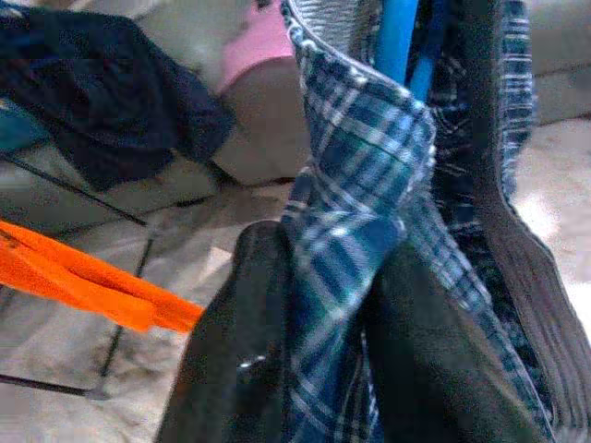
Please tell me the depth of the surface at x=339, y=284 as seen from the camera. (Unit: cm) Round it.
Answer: I'd say 7 centimetres.
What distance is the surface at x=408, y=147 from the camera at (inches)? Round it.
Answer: Estimated at 3 inches.
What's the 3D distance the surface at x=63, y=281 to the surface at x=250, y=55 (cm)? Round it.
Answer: Estimated: 61 centimetres.
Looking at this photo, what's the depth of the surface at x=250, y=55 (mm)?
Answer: Depth: 850 millimetres.
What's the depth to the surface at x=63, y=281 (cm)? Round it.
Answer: I'd estimate 53 centimetres.
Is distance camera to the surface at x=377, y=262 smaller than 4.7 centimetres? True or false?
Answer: false
